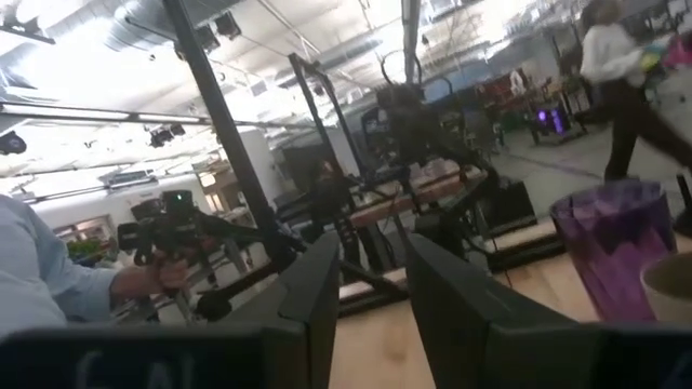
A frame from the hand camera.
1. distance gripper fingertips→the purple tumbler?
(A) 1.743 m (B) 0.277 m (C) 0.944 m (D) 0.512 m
B
